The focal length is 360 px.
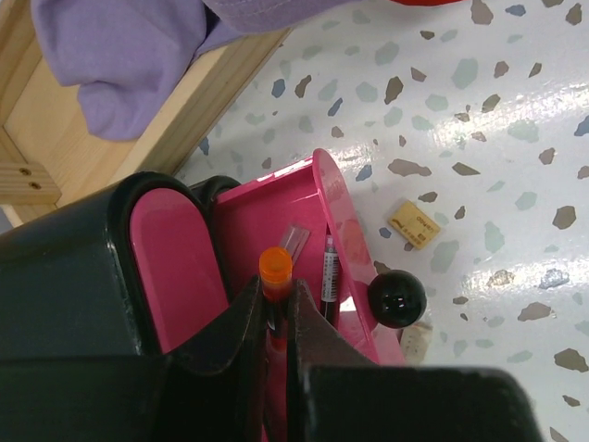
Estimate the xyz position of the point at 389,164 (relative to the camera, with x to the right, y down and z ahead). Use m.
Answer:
(0.073, -0.043, 0.276)

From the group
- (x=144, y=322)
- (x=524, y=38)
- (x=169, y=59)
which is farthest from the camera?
(x=169, y=59)

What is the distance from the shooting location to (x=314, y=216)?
22.0cm

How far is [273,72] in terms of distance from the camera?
1.007ft

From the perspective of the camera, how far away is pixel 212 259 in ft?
0.623

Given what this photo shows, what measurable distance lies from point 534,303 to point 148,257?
0.250 m

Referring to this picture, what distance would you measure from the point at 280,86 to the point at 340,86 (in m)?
0.053

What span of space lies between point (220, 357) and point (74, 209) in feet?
0.401

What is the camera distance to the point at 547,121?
234 millimetres

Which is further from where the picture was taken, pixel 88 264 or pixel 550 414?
pixel 88 264

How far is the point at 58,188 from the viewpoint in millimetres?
412

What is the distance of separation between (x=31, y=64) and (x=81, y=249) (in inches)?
14.85

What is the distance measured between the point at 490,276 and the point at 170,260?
0.714 feet

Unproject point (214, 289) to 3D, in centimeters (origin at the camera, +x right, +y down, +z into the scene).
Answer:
(-4.1, 3.5, 18.4)

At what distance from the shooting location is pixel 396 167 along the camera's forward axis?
0.898 feet

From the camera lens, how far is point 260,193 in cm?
21.4

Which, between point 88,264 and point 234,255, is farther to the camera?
point 234,255

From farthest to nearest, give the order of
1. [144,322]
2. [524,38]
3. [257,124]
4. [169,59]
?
[257,124]
[169,59]
[524,38]
[144,322]

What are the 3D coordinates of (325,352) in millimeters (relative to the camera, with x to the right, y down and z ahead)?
(6, 27, 73)

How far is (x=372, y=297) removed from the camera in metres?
0.185

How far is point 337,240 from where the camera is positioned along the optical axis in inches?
6.95

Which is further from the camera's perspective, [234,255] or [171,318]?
[234,255]

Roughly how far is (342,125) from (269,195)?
0.104m
